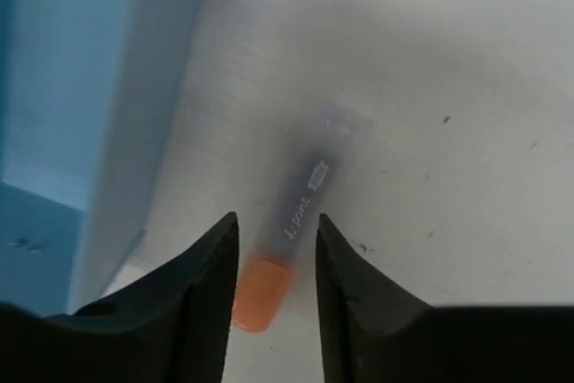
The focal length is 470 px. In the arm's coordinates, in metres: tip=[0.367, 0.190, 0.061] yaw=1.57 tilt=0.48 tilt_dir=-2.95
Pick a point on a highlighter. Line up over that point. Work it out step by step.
Highlighter: pixel (292, 205)
Going straight down, the gripper lands at: (294, 156)
Offset right in the image ≈ 0.000 m
Offset up in the image ≈ -0.024 m
Image right, in the arm's axes = (cos(yaw), sin(yaw)) = (cos(1.57), sin(1.57)) = (0.001, 1.000)
Image up, in the arm's axes = (-sin(yaw), cos(yaw)) = (-1.000, 0.001)
Move = offset right × image right + offset up × image up = 0.000 × (0.001, 1.000) + (-0.024) × (-1.000, 0.001) = (0.024, 0.000) m
New position = tip + move = (0.367, 0.190) + (0.024, 0.000) = (0.391, 0.190) m
Distance to move = √(0.024² + 0.000²) = 0.024 m
Lined up before the move (within 0.02 m)? 0.024 ≥ 0.02, so no
